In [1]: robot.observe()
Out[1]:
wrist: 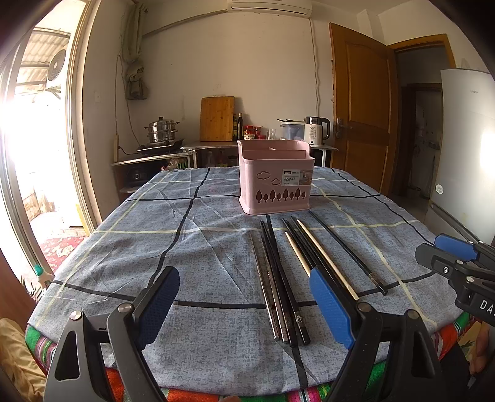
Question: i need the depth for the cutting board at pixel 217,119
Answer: ~156.0 centimetres

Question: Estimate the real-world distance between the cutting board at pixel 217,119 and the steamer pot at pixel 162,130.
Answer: ~50.5 centimetres

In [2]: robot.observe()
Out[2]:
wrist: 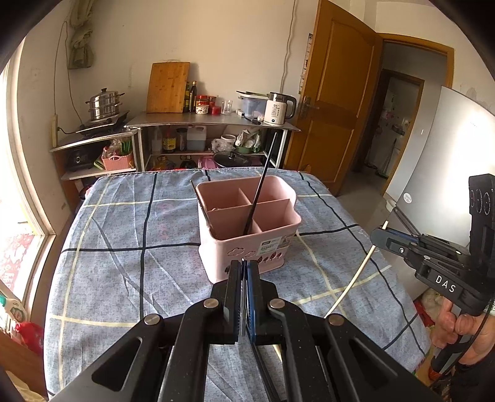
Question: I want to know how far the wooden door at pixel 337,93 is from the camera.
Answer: ~118.8 centimetres

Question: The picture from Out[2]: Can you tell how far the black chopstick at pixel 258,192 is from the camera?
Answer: ~27.5 centimetres

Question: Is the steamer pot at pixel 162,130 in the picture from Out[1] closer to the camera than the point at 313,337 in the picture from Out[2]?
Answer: No

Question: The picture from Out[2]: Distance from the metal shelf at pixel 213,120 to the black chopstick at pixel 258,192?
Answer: ~107.8 centimetres

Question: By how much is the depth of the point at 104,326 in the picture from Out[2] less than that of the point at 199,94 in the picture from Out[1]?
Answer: 129.9 centimetres

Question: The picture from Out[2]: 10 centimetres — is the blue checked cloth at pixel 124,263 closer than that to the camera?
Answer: No

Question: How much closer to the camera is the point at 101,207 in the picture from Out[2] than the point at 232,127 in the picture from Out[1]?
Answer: 119.2 centimetres

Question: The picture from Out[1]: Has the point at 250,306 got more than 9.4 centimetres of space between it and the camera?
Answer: Yes

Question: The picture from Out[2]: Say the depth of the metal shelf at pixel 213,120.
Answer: ~114.1 centimetres

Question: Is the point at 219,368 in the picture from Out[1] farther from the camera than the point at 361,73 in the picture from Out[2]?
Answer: No

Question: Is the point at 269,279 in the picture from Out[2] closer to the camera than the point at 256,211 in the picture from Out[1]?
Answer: Yes

